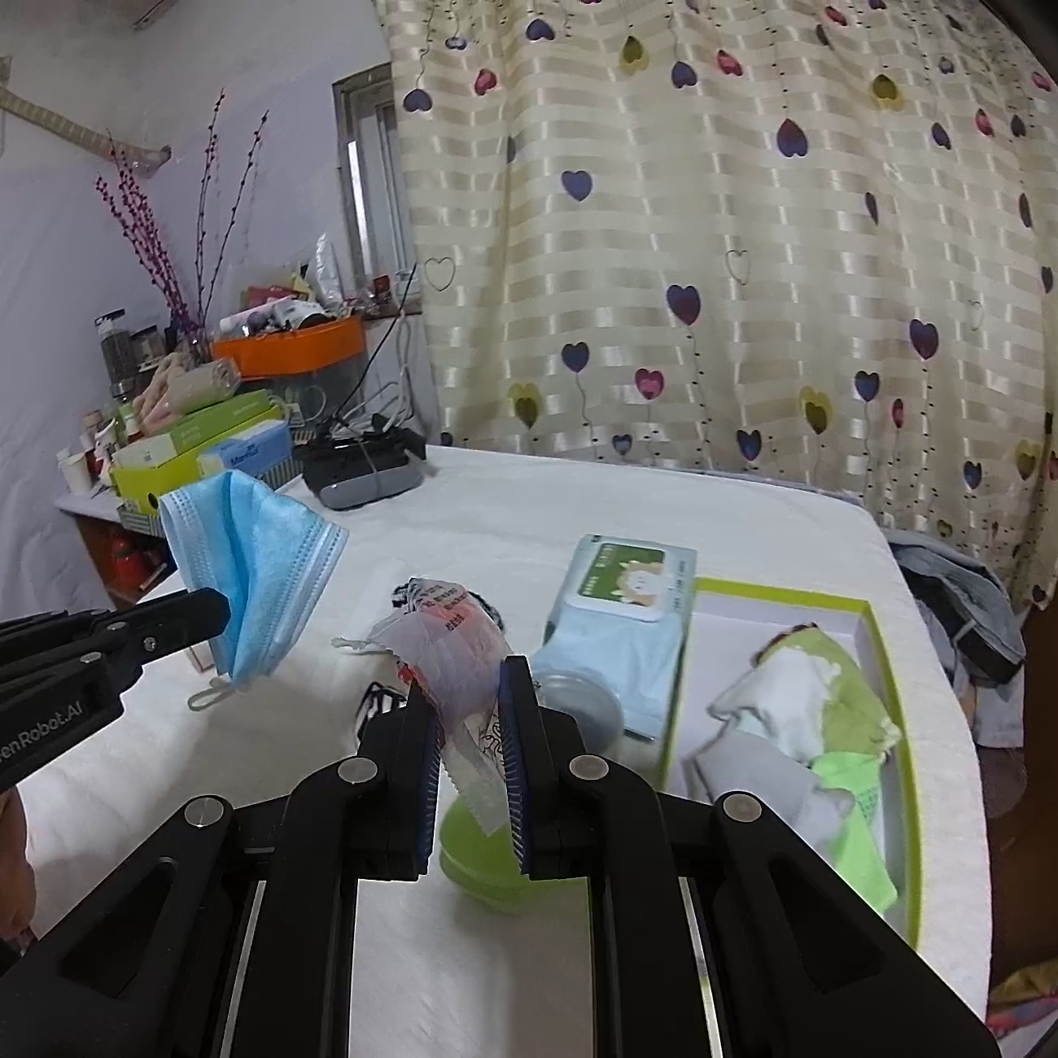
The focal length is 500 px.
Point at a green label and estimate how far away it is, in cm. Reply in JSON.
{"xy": [623, 574], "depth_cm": 30.9}
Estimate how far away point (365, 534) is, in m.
0.536
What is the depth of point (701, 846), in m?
0.062
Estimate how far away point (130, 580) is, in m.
1.026
